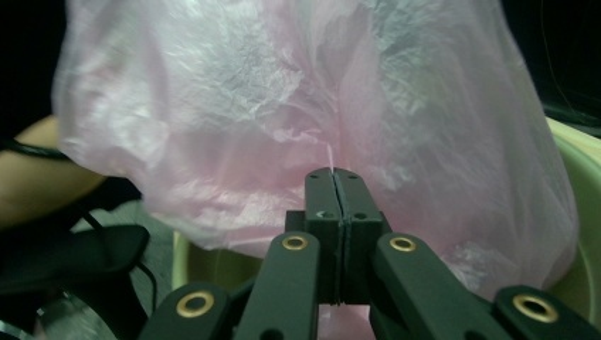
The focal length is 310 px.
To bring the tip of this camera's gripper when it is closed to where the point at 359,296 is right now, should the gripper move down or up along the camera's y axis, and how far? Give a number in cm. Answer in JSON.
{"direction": "down", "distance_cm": 2.7}

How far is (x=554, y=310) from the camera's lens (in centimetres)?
5.3

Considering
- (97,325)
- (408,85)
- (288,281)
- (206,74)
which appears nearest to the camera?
(288,281)

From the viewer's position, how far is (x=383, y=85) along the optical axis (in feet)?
0.38

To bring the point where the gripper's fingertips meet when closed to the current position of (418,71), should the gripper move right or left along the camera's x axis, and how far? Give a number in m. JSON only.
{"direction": "right", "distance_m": 0.035}

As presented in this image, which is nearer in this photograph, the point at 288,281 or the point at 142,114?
the point at 288,281

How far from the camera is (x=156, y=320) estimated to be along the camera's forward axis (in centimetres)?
5.1

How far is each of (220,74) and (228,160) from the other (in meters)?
0.04

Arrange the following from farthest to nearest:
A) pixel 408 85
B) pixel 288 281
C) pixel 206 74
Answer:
pixel 206 74 > pixel 408 85 > pixel 288 281

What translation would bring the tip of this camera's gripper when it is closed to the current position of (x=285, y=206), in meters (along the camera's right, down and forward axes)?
(-0.015, 0.009, 0.016)

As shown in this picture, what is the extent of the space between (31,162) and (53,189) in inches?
1.55

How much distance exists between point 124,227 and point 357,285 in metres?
0.52

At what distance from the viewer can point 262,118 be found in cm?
12.7

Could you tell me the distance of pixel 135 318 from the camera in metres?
0.57

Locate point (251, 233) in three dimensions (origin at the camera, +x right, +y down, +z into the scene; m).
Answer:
(-0.020, 0.026, 0.125)

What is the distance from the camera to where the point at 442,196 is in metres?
0.13

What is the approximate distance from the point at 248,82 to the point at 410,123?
0.229 feet

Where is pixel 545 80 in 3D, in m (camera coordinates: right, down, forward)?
(1.115, -0.410, 1.391)

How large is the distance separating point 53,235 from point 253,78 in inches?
22.04

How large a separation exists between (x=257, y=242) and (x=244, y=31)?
0.09 meters

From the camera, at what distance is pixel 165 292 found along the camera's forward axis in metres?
1.22

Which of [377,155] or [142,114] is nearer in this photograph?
[377,155]

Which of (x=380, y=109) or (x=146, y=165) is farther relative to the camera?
(x=146, y=165)

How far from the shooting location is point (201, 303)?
0.06 metres

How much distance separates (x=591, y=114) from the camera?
4.470 ft

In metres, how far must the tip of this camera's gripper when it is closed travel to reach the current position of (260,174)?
0.03

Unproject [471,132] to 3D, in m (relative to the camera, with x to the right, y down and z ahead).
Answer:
(0.069, -0.015, 0.124)
